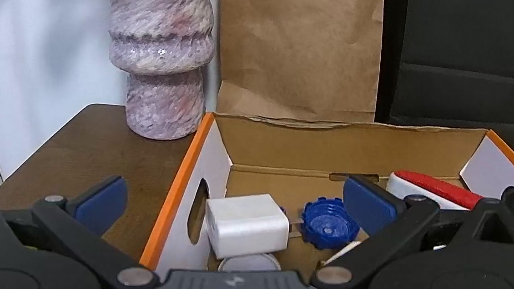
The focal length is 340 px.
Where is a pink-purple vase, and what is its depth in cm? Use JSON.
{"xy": [160, 23], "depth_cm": 34.9}
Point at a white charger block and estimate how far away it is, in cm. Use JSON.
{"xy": [249, 224], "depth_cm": 22.0}
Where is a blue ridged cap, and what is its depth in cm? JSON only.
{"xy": [327, 226], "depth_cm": 26.0}
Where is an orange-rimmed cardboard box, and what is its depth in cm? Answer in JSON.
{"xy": [272, 138], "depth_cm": 34.8}
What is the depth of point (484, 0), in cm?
30.1
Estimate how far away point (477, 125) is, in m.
0.349
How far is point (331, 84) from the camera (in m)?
0.393
